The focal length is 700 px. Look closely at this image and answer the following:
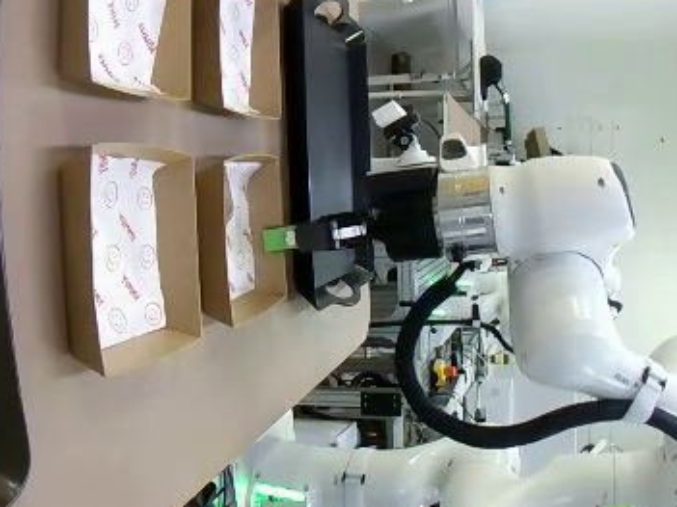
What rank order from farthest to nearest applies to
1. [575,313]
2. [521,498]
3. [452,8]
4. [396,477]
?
[452,8] → [396,477] → [521,498] → [575,313]

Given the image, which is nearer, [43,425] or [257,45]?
[43,425]

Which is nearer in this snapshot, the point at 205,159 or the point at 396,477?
the point at 205,159

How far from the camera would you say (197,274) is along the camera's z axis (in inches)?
20.95

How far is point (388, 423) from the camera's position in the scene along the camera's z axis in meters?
2.668

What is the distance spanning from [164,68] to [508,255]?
338mm

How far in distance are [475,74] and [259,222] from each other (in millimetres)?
2586

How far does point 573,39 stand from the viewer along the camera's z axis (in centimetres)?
453.0

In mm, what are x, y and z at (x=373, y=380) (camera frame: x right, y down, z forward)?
(131, 492, 2669)

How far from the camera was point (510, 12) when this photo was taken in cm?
431.6

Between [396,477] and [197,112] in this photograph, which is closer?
[197,112]

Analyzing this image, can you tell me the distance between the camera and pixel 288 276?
2.630ft

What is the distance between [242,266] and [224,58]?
20.0 cm

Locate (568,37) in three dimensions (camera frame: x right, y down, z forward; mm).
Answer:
(1561, -1521, 4510)

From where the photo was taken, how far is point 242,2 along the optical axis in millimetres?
670

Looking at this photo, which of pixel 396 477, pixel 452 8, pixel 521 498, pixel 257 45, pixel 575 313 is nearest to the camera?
pixel 575 313

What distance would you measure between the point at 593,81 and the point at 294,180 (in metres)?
4.272

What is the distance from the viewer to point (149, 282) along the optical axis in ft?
1.703

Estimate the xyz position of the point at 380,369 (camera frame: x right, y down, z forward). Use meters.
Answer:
(0.161, 0.445, 2.663)

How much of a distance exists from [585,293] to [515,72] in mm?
4375

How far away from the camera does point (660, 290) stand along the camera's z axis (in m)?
4.665

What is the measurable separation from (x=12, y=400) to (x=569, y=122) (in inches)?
186.65

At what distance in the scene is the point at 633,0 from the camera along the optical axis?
3.957 metres
